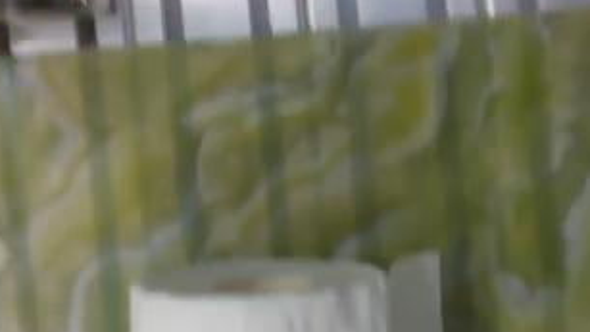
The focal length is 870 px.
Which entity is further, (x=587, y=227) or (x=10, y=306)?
(x=10, y=306)

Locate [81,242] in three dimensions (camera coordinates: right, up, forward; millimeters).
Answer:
(-97, -35, 401)

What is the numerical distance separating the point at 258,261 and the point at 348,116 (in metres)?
0.077

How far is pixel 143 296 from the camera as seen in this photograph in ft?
1.030

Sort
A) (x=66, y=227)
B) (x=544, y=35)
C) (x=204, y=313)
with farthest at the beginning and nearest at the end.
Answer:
(x=66, y=227) → (x=544, y=35) → (x=204, y=313)

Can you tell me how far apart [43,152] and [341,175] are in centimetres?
13.6

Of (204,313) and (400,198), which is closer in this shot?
(204,313)

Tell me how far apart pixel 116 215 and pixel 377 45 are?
14.1 centimetres

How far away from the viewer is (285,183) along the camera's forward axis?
391 millimetres

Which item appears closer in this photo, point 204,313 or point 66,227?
point 204,313

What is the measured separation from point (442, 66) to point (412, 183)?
0.176 feet

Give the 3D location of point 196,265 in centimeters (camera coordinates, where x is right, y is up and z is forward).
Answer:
(-4.4, -4.5, 39.5)

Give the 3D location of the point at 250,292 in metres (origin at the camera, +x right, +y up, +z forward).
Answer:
(-0.015, -0.044, 0.304)

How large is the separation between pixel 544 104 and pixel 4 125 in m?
0.243

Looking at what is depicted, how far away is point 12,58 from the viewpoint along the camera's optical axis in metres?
0.401

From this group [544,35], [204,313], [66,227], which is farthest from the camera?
[66,227]

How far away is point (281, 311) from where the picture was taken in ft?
0.972

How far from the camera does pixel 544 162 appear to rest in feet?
1.243

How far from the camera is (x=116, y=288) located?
40.0 centimetres

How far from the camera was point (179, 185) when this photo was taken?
1.297 feet

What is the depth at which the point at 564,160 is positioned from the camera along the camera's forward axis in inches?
14.88

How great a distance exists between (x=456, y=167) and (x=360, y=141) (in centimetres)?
4.4

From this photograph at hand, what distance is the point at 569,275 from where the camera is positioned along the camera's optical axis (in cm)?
38.0
